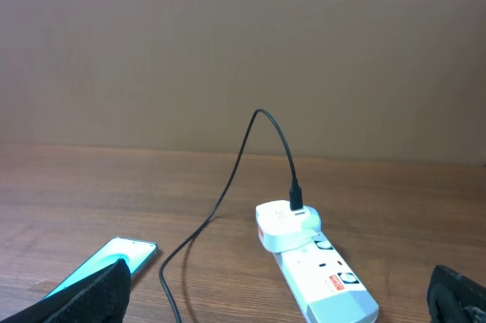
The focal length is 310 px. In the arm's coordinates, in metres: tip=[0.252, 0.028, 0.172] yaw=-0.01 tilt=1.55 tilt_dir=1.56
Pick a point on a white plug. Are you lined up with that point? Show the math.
White plug: at (287, 228)
Where the gripper would land if it went straight down: below the picture
Error right in the picture ≈ 0.007 m
Error up in the picture ≈ 0.203 m
Picture right, in the arm's axes = (cos(yaw), sin(yaw)) = (cos(-0.01), sin(-0.01)) = (1.000, -0.010)
Picture up, in the arm's axes = (-sin(yaw), cos(yaw)) = (0.010, 1.000)
Move = error right * picture right + error up * picture up = 0.007 * (1.000, -0.010) + 0.203 * (0.010, 1.000) = (0.009, 0.203) m
Goal = tip + move = (0.252, 0.028) + (0.009, 0.203) = (0.261, 0.231) m
Distance to move = sqrt(0.009^2 + 0.203^2) = 0.203 m
Lined up (within 0.02 m)? 0.203 >= 0.02, so no
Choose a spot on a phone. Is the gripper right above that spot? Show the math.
Phone: at (135, 251)
Where the gripper would land if it went straight down: below the picture
Error right in the picture ≈ -0.176 m
Error up in the picture ≈ 0.218 m
Picture right, in the arm's axes = (cos(yaw), sin(yaw)) = (cos(-0.01), sin(-0.01)) = (1.000, -0.010)
Picture up, in the arm's axes = (-sin(yaw), cos(yaw)) = (0.010, 1.000)
Move = error right * picture right + error up * picture up = -0.176 * (1.000, -0.010) + 0.218 * (0.010, 1.000) = (-0.174, 0.220) m
Goal = tip + move = (0.252, 0.028) + (-0.174, 0.220) = (0.078, 0.248) m
Distance to move = sqrt((-0.174)^2 + 0.220^2) = 0.280 m
Lined up (within 0.02 m)? 0.280 >= 0.02, so no
